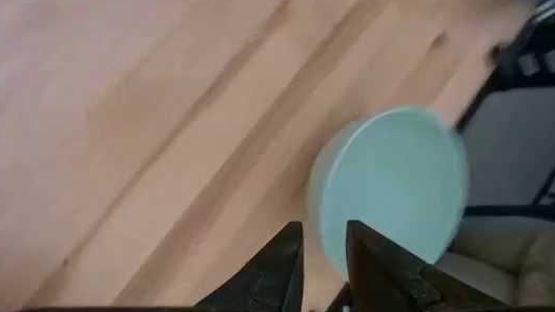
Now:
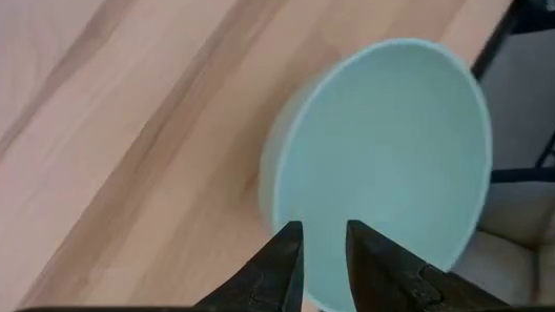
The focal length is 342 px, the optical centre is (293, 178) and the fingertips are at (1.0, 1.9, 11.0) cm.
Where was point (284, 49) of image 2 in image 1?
[327, 103]
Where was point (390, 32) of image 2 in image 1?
[398, 96]
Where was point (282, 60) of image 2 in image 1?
[325, 109]
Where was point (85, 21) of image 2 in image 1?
[210, 82]
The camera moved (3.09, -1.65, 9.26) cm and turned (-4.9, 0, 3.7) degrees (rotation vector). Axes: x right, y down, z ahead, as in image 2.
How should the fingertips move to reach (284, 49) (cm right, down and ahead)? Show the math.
In image 1: (327, 103)
Lens distortion: small
Without the rotation = (327, 103) rotated by (4.9, 0, -3.7) degrees = (322, 70)
Parallax in x = 322 - 284 = 38 px
Pixels from centre = 322 - 293 = 29 px
Depth = (focal length × move right - pixels from centre × move ahead) / parallax = (342 × 3.09 - 29 × 9.26) / 38 = (1056.78 - 268.54) / 38 = 788.24 / 38 = 20.7 cm
Right of the camera = (x - centre x) × depth / focal length = (284 - 293) × 20.7 / 342 = -0.5 cm
Down from the camera = (y - centre y) × depth / focal length = (49 - 178) × 20.7 / 342 = -7.8 cm
Offset = (right, down, depth) - fingertips = (-0.5, -7.8, 20.7) - (1.0, 1.9, 11.0) = (-1.5, -9.7, 9.7) cm
Would the fingertips close on that exact spot? no
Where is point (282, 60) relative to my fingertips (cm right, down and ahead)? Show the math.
In image 1: (325, 109)
Lens distortion: small
Without the rotation = (325, 109) rotated by (4.9, 0, -3.7) degrees = (320, 76)
Parallax in x = 320 - 282 = 38 px
Pixels from centre = 320 - 293 = 27 px
Depth = (focal length × move right - pixels from centre × move ahead) / parallax = (342 × 3.09 - 27 × 9.26) / 38 = (1056.78 - 250.02) / 38 = 806.76 / 38 = 21.2 cm
Right of the camera = (x - centre x) × depth / focal length = (282 - 293) × 21.2 / 342 = -0.7 cm
Down from the camera = (y - centre y) × depth / focal length = (60 - 178) × 21.2 / 342 = -7.3 cm
Offset = (right, down, depth) - fingertips = (-0.7, -7.3, 21.2) - (1.0, 1.9, 11.0) = (-1.7, -9.2, 10.2) cm
Would the fingertips close on that exact spot? no
